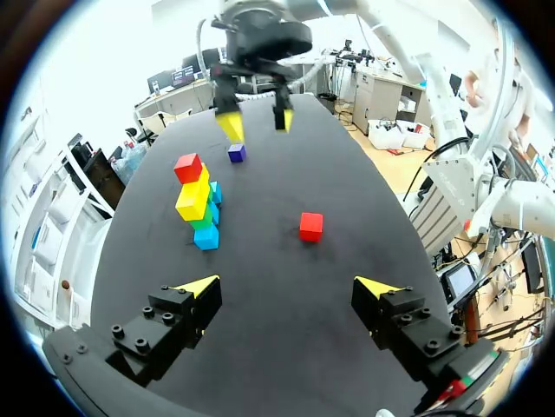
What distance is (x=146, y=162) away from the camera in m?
0.462

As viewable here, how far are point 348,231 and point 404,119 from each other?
238.9cm

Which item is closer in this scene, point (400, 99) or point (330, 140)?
point (330, 140)

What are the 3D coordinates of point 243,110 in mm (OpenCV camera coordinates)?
(-164, -390, 610)

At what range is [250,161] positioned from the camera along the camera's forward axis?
40.2cm

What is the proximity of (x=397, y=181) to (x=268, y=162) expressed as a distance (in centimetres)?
149.9

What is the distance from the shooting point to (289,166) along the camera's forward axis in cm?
38.2

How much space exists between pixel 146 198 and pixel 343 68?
2.561 m

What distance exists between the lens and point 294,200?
32.3 centimetres

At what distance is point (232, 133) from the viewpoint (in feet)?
0.642

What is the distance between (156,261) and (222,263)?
0.135 meters

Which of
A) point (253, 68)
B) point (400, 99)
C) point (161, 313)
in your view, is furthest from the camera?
point (400, 99)

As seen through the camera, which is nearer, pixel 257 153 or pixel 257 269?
pixel 257 269

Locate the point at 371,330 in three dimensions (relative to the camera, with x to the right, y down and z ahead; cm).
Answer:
(4.7, 6.4, 7.7)

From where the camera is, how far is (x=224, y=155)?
0.427 m

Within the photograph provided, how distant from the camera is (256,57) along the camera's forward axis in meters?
0.166

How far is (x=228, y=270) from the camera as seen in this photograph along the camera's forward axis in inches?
9.82

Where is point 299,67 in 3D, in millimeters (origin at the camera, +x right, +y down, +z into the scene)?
(200, -2147, 2075)

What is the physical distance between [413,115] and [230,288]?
8.649 feet

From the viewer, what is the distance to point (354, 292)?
108mm

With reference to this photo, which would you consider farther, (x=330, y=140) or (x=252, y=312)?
(x=330, y=140)

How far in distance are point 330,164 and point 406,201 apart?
744 mm

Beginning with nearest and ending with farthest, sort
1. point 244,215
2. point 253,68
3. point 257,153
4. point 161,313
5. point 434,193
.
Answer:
point 161,313 < point 253,68 < point 244,215 < point 257,153 < point 434,193
